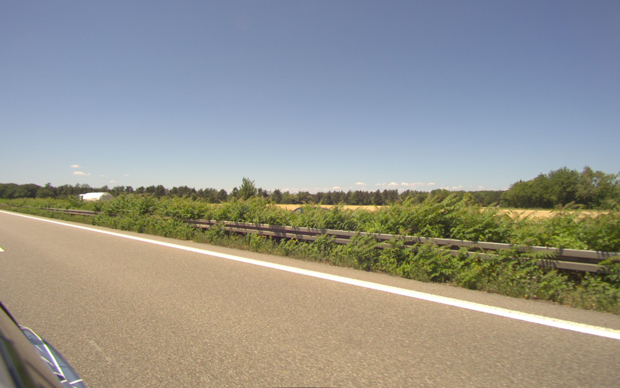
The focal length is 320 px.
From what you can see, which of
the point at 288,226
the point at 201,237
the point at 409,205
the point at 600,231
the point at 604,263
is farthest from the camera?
the point at 201,237

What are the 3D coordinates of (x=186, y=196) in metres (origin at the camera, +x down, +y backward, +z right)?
(0.13, -14.13, -5.23)

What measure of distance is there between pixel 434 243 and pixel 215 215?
7.37m

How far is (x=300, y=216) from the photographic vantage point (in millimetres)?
9389

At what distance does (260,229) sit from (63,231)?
1156 centimetres

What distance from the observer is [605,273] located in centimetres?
460

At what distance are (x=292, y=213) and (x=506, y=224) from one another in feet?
18.3

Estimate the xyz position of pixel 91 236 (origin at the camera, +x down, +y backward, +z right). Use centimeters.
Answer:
(169, -1283, -850)

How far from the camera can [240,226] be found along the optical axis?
32.8 feet

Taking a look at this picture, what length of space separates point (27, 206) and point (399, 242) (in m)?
42.8

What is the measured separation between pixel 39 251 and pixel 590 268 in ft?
41.1

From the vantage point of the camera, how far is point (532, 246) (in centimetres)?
501

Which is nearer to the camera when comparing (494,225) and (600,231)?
(600,231)

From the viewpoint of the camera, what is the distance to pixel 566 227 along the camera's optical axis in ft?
18.3

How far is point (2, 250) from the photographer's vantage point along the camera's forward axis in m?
9.42

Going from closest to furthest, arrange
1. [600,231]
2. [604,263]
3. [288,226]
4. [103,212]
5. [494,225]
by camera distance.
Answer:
[604,263] < [600,231] < [494,225] < [288,226] < [103,212]

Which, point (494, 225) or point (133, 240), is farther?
point (133, 240)

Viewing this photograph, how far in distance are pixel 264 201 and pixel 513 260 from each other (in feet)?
27.1

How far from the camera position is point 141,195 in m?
14.7

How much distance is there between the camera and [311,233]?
8180mm

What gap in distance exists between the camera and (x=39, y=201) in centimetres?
3462

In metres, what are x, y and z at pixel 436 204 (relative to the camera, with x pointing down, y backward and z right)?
(0.26, -7.56, 3.08)

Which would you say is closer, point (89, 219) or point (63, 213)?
point (89, 219)
